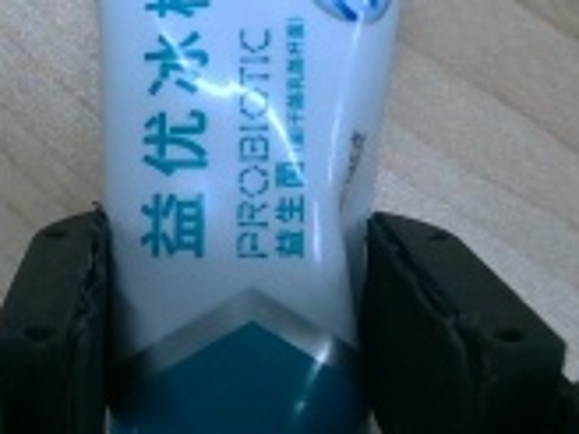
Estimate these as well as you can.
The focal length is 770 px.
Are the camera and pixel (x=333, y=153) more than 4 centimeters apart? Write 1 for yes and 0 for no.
1
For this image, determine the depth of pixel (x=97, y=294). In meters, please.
0.079 meters.
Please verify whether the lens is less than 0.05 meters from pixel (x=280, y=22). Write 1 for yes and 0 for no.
0
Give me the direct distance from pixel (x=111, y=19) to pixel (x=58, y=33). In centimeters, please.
1.5 centimeters.
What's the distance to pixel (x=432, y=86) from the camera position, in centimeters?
11.6 centimeters.
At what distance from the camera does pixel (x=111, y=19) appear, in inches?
3.8 inches.
